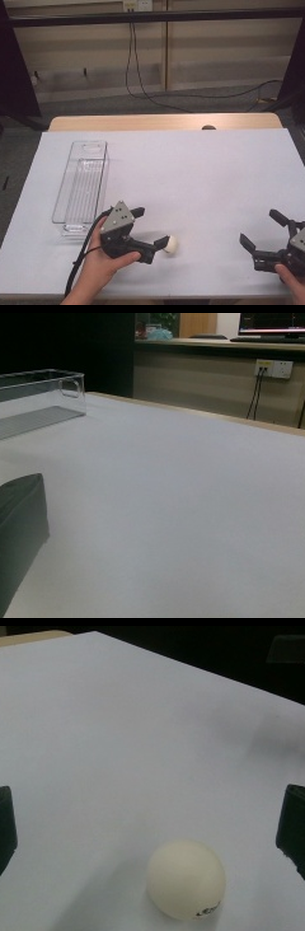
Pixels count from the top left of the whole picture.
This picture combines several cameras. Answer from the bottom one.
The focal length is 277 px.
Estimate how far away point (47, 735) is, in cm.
25.8
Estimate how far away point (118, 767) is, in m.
0.239
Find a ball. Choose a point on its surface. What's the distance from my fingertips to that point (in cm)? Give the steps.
Where the fingertips would meet: at (141, 797), depth: about 11.4 cm
Ball: at (186, 878), depth: about 12.8 cm
Ahead = object depth - fingertip depth = 12.8 - 11.4 = 1.4 cm
Right of the fingertips: about 2.2 cm
Down from the fingertips: about 3.9 cm
Straight-line distance = sqrt(ahead^2 + right^2 + down^2) = sqrt(1.4^2 + 2.2^2 + 3.9^2) = 4.7 cm
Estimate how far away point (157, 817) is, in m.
0.203
